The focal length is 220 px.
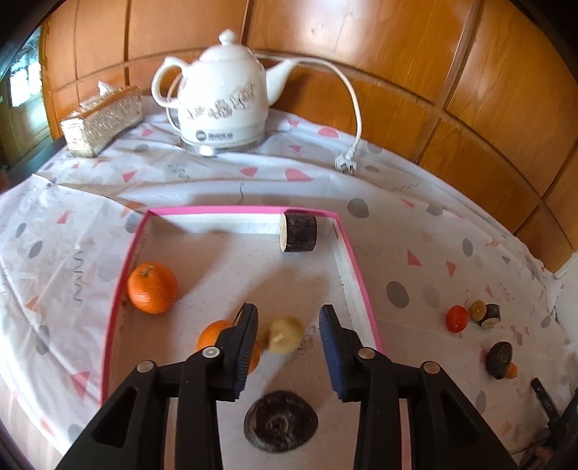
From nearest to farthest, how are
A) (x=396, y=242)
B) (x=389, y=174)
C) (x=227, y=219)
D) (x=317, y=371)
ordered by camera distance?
(x=317, y=371) → (x=227, y=219) → (x=396, y=242) → (x=389, y=174)

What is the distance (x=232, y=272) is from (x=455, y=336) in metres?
0.247

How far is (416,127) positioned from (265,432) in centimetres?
47.3

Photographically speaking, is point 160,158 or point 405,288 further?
point 160,158

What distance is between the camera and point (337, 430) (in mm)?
117

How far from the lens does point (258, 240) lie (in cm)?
20.8

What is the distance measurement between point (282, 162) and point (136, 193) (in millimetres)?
190

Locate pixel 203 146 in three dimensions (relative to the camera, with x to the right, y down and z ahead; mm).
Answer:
(-125, -157, 289)

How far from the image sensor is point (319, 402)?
0.129 m

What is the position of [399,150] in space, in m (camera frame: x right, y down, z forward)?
(0.219, -0.196, 0.361)

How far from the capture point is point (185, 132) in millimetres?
280

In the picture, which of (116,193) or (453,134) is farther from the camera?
(453,134)

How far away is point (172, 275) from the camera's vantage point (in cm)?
14.6

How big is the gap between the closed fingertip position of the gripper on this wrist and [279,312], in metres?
0.041

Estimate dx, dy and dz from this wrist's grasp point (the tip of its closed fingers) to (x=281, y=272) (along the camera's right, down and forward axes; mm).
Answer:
(-4, -17, 61)

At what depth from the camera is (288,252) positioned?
0.673 ft

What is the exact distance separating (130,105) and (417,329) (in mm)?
608

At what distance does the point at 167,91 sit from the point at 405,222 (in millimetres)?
584

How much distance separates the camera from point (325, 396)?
0.133m

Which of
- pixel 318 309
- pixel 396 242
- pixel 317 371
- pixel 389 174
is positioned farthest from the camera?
pixel 389 174

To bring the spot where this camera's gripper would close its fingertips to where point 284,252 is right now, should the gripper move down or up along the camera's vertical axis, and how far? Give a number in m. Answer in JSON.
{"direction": "up", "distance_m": 0.034}

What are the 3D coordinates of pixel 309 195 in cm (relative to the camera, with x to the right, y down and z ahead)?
(2.6, -6.4, 24.8)

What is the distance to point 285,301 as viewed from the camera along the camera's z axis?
0.175 m

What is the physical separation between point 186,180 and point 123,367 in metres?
0.218

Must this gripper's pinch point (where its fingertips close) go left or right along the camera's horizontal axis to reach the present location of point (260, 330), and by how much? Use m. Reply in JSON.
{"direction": "left", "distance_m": 0.019}

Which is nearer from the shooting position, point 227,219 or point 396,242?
point 227,219

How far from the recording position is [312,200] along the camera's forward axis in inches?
9.87
